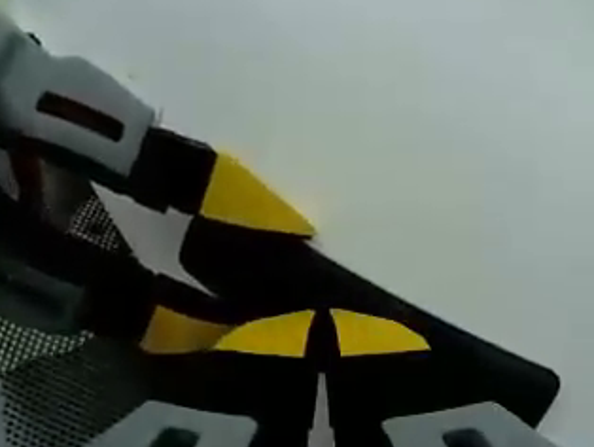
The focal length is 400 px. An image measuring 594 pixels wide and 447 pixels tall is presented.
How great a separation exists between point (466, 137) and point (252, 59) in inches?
4.12

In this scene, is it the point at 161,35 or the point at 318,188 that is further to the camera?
the point at 161,35

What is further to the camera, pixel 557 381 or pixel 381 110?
pixel 381 110

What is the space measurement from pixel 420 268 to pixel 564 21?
0.111m

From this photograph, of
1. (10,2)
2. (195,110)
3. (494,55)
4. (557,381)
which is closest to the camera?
(557,381)

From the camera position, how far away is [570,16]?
0.372 ft

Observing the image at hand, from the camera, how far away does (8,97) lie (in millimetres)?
87

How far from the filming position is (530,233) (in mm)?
122

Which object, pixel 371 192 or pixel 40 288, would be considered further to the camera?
pixel 371 192

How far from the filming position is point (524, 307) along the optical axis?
0.396ft

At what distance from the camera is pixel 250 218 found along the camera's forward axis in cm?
13.0

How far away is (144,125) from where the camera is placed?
0.109 meters

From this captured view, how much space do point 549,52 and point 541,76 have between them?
0.011m

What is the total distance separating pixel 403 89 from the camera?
144mm

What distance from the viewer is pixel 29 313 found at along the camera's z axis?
0.112 meters

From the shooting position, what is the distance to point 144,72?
209mm

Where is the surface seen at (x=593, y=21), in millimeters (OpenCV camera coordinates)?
(117, -72, 109)

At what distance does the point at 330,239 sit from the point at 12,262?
0.376 feet

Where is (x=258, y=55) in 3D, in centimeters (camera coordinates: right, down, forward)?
(-1.9, -7.7, 17.5)

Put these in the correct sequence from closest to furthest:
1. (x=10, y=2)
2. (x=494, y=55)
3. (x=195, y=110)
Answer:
(x=494, y=55) → (x=195, y=110) → (x=10, y=2)

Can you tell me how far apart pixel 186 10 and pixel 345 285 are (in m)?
0.175

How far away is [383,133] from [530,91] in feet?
0.195

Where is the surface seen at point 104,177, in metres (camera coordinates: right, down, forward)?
(-0.059, -0.012, 0.112)
